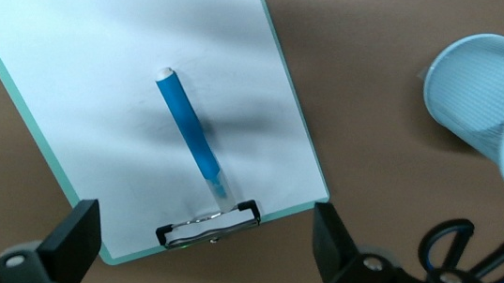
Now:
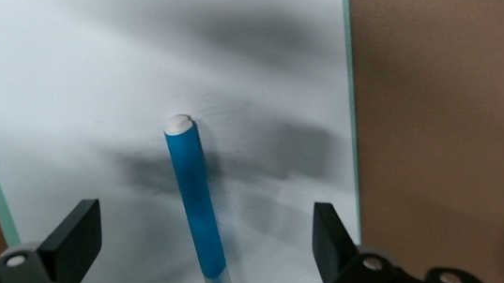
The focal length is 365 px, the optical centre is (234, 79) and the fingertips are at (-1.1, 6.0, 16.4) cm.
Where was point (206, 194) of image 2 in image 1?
[193, 118]
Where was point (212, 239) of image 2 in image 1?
[204, 149]
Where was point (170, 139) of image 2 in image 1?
[159, 83]
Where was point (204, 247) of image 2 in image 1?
[200, 158]
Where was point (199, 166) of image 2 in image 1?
[184, 100]
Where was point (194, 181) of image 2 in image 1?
[183, 111]
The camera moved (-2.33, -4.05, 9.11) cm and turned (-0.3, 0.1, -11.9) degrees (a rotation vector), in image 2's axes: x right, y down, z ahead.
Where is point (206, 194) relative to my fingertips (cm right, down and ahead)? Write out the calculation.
In image 1: (193, 118)
Lens distortion: small
Corrected for the turn = (193, 118) rotated by (0.3, -0.1, 11.9) degrees = (185, 107)
Disparity in y = 107 − 194 = -87 px
Pixels from centre = 107 − 79 = 28 px
Depth = (focal length × move down − pixels from centre × move ahead) ÷ disparity = (365 × (-4.05) − 28 × 9.11) ÷ (-87) = (-1478.25 − 255.08) ÷ (-87) = -1733.33 ÷ (-87) = 19.9 cm
Right of the camera = (x − centre x) × depth ÷ focal length = (206 − 234) × 19.9 ÷ 365 = -1.5 cm
Down from the camera = (y − centre y) × depth ÷ focal length = (194 − 79) × 19.9 ÷ 365 = 6.3 cm
Offset = (right, down, depth) − fingertips = (-1.5, 6.3, 19.9) − (-1.1, 6.0, 16.4) = (-0.4, 0.3, 3.5) cm
Would closing now pinch that exact spot? no
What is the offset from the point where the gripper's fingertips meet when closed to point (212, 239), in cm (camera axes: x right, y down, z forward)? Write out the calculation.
In image 1: (204, 149)
Lens distortion: small
Corrected for the turn = (204, 149) rotated by (0.3, -0.1, 11.9) degrees = (190, 139)
Disparity in y = 139 − 239 = -100 px
Pixels from centre = 139 − 79 = 60 px
Depth = (focal length × move down − pixels from centre × move ahead) ÷ disparity = (365 × (-4.05) − 60 × 9.11) ÷ (-100) = (-1478.25 − 546.6) ÷ (-100) = -2024.85 ÷ (-100) = 20.2 cm
Right of the camera = (x − centre x) × depth ÷ focal length = (212 − 234) × 20.2 ÷ 365 = -1.2 cm
Down from the camera = (y − centre y) × depth ÷ focal length = (239 − 79) × 20.2 ÷ 365 = 8.9 cm
Offset = (right, down, depth) − fingertips = (-1.2, 8.9, 20.2) − (-1.1, 6.0, 16.4) = (-0.1, 2.9, 3.8) cm
Would closing now pinch that exact spot? no
